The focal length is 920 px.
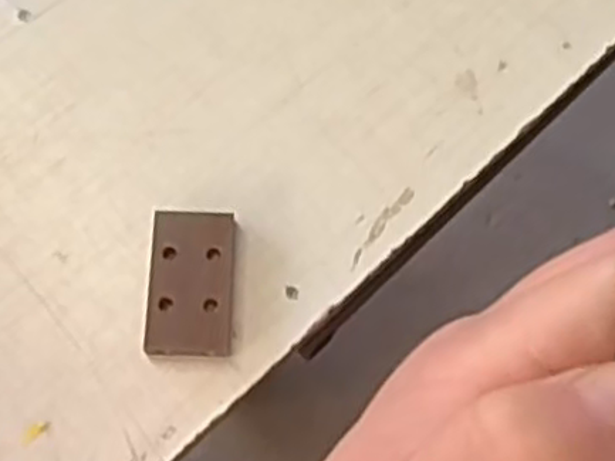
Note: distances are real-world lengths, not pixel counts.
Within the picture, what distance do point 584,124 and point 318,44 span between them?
2.764 ft

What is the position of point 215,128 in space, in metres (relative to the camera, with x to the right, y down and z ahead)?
(-0.073, -0.081, 0.716)

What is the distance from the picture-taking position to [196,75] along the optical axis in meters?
0.731

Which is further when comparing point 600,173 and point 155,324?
point 600,173

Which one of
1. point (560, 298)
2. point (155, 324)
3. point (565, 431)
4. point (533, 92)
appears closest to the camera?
point (565, 431)

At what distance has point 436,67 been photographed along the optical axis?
74.5 centimetres

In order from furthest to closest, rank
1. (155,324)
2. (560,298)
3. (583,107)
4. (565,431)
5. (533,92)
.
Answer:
(583,107)
(533,92)
(155,324)
(560,298)
(565,431)

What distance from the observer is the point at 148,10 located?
0.751 meters

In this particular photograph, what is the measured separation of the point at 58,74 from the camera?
2.397 feet

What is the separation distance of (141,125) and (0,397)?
0.229 metres

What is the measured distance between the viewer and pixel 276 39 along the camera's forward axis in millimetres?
744

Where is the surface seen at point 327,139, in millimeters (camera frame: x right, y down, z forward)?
(15, -71, 714)

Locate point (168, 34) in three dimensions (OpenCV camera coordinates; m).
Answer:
(-0.115, -0.162, 0.743)

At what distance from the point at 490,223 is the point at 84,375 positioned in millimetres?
940

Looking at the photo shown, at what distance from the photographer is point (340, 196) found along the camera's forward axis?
0.701 metres

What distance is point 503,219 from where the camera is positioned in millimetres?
1470

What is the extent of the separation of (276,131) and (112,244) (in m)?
0.153

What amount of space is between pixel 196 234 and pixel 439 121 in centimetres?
21.4

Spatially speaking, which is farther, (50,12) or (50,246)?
(50,12)

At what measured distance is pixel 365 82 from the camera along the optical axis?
73.5 centimetres

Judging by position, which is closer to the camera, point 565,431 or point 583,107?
point 565,431

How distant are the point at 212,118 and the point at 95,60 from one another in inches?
4.42

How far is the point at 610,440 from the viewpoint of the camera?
0.466 ft
